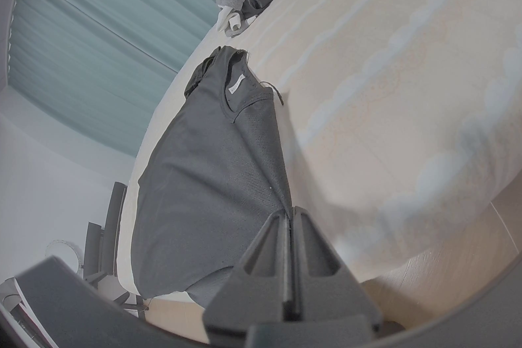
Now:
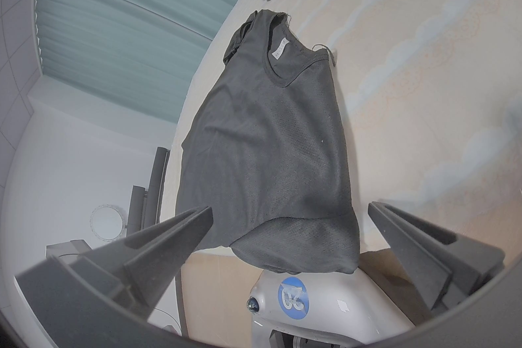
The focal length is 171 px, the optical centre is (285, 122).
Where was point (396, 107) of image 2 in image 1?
[344, 142]
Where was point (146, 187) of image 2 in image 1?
[102, 225]
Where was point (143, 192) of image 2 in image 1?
[100, 231]
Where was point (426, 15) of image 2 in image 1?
[373, 49]
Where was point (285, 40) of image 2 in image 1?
[242, 76]
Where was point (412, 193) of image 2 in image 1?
[366, 231]
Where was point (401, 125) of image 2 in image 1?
[349, 159]
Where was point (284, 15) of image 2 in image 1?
[244, 52]
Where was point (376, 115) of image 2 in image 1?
[324, 151]
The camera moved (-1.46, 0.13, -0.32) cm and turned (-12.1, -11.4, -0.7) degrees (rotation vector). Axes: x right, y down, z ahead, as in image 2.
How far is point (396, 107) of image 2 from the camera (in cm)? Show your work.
Same point in image 1: (344, 142)
Lens distortion: too large to triangulate
Depth by eye: about 9.7 cm
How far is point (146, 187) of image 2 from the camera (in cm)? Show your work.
Same point in image 1: (102, 225)
Lens distortion: too large to triangulate
Depth by eye: about 185.1 cm
